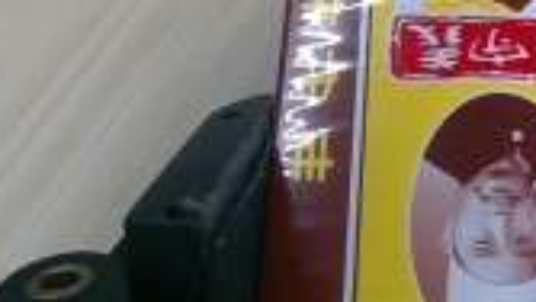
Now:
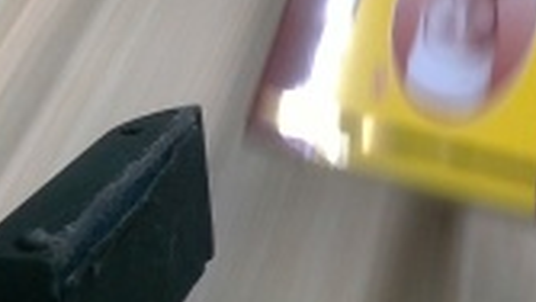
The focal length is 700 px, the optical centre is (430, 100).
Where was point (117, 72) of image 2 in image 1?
out of view
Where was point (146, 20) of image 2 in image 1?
out of view
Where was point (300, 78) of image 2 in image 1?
moved
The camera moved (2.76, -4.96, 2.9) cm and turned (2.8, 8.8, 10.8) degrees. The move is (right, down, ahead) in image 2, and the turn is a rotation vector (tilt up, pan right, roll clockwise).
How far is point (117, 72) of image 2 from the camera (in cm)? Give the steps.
In image 1: out of view, so can't triangulate
Estimated depth ≈ 18.7 cm
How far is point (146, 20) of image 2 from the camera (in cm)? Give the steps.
In image 1: out of view, so can't triangulate
Estimated depth ≈ 19.8 cm
